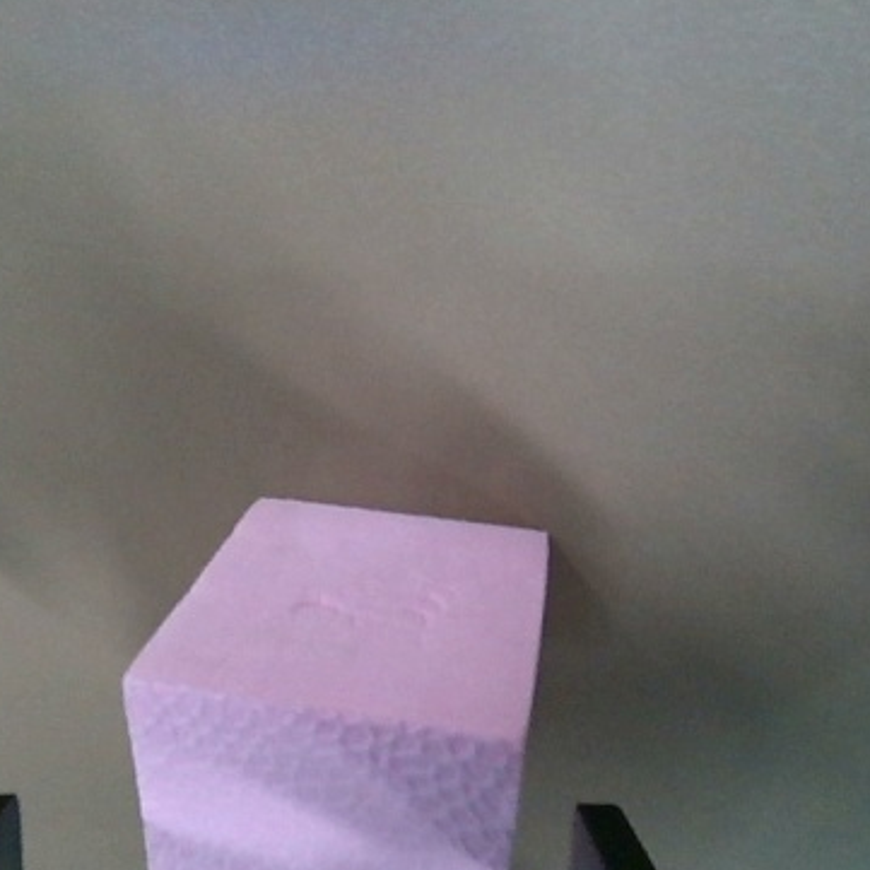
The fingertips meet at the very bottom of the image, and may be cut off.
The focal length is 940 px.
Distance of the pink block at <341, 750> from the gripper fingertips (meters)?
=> 0.042 meters
